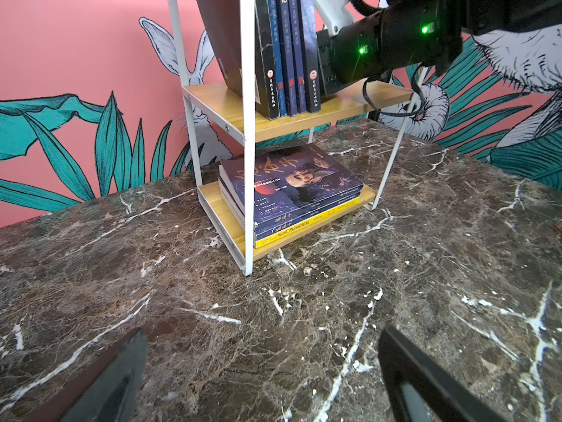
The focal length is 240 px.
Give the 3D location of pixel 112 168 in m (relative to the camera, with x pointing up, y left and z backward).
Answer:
(0.084, 0.356, -0.465)

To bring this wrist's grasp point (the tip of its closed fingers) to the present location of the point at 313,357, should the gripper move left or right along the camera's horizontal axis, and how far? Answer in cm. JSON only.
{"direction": "right", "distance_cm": 4.6}

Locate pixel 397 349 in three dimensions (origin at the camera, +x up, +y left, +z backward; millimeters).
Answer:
(-46, -40, -89)

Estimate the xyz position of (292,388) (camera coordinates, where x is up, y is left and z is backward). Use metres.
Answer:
(-0.177, -0.011, -0.261)

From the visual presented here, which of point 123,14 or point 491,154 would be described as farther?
point 491,154

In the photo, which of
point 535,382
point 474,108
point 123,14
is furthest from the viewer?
point 474,108

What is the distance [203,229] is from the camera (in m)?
0.42

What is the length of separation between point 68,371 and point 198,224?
24.8cm

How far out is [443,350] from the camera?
301 millimetres

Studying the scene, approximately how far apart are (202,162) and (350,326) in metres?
0.48

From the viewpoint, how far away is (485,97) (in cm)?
68.1

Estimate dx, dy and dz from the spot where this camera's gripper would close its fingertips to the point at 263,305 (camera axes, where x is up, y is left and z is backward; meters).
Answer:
(-0.072, 0.017, -0.232)

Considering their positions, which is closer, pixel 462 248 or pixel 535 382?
pixel 535 382

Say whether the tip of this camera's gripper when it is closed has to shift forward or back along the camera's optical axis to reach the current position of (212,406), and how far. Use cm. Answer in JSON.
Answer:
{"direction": "forward", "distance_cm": 14.7}

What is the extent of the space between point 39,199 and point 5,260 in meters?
0.12

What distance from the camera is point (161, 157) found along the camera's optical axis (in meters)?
0.52

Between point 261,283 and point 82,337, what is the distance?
232 millimetres

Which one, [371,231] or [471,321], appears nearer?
[471,321]

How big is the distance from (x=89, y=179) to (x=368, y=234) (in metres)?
0.56

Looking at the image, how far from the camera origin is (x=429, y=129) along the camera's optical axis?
0.81 metres

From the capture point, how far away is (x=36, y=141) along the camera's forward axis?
0.37 m

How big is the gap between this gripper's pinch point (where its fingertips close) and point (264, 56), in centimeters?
22.1

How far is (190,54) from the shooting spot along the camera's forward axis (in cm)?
46.3

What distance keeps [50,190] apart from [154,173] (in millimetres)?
188

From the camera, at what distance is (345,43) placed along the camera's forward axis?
25.8cm

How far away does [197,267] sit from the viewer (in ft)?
1.19

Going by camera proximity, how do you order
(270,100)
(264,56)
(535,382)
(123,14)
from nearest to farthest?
(264,56)
(270,100)
(535,382)
(123,14)
